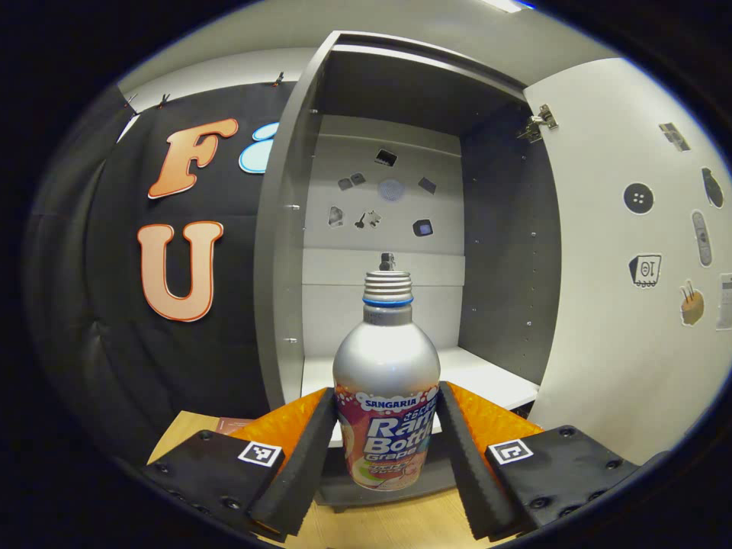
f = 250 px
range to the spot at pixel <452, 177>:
14 centimetres
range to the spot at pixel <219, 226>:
15 centimetres
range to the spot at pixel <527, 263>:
9 centimetres
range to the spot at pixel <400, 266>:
13 centimetres
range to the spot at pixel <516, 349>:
9 centimetres
